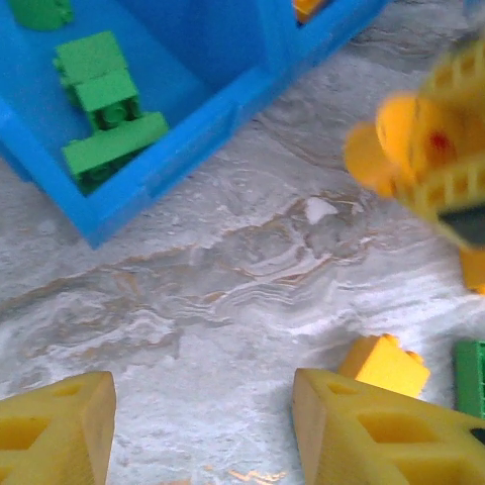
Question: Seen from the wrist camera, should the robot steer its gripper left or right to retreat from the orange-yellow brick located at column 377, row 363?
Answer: left

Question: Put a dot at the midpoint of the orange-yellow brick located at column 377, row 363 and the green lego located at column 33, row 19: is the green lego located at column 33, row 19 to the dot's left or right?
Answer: left

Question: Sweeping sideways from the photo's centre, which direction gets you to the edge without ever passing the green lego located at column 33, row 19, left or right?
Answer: right

